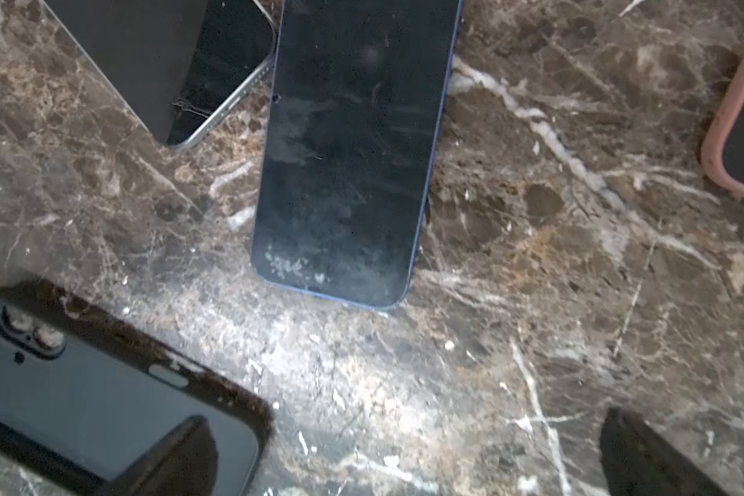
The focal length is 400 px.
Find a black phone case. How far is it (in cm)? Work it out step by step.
Location: (75, 410)
Edges: (64, 486), (141, 333)
Size in pixels = sqrt((141 - 64)^2 + (486 - 333)^2) = 171 px
Real size ≈ 8.4 cm
Distance = focal length * real size / size in pixels = 400 * 8.4 / 171 = 19.6 cm
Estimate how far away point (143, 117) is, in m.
0.171
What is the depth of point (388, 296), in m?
0.168
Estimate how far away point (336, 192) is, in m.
0.166
